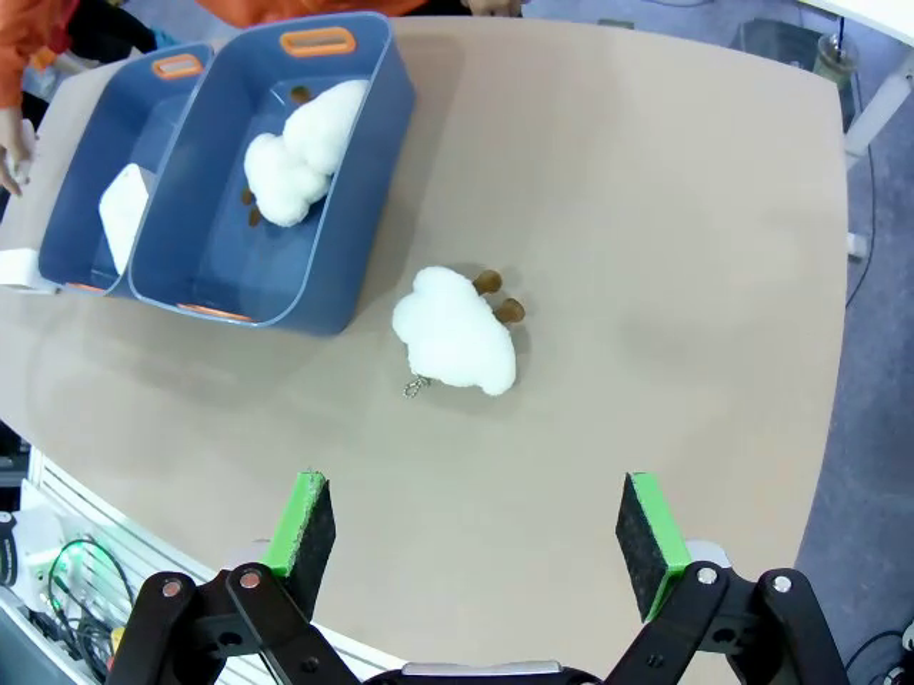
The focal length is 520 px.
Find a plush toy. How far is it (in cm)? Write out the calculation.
Position in the image: (454, 328)
Edge pixels: (395, 332), (507, 330)
Span in pixels = √((507 - 395)² + (332 - 330)²) = 112 px
Physical span ≈ 8.5 cm
Depth = focal length · physical span / span in pixels = 520 · 8.5 / 112 = 39.5 cm
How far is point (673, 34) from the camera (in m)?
1.344
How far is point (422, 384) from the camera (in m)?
0.410
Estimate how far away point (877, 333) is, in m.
1.090
